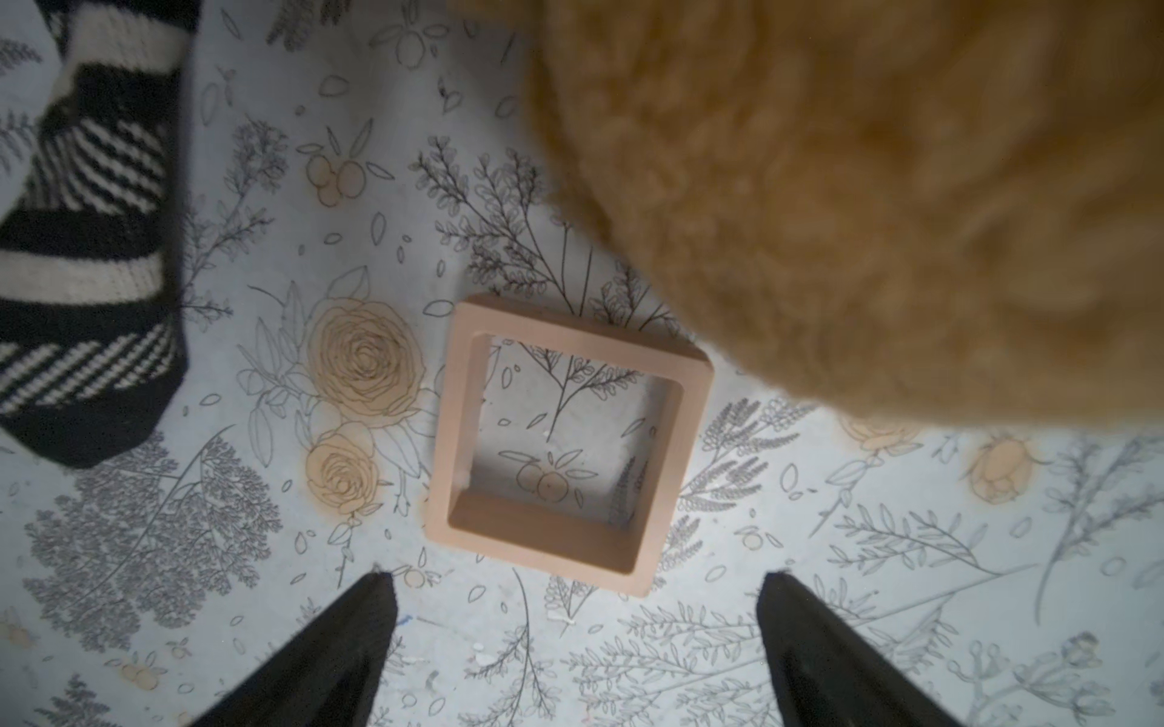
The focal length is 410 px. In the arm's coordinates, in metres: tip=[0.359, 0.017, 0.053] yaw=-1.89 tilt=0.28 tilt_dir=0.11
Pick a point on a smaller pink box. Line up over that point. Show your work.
Smaller pink box: pixel (542, 541)
Spot straight below the gripper: (593, 497)
Error right in the image ≈ -0.014 m
Error up in the image ≈ -0.006 m
Image right, in the arm's axes = (cos(yaw), sin(yaw)) = (cos(-1.89), sin(-1.89)) = (-0.314, -0.949)
Image up, in the arm's axes = (-sin(yaw), cos(yaw)) = (0.949, -0.314)
Move = error right * image right + error up * image up = -0.014 * (-0.314, -0.949) + (-0.006) * (0.949, -0.314) = (-0.001, 0.015) m
Target = tip + move = (0.359, 0.017) + (-0.001, 0.015) = (0.358, 0.032) m
Length of the move = sqrt((-0.001)^2 + 0.015^2) = 0.015 m
Lined up before the move (within 0.02 m)? 0.015 < 0.02, so yes
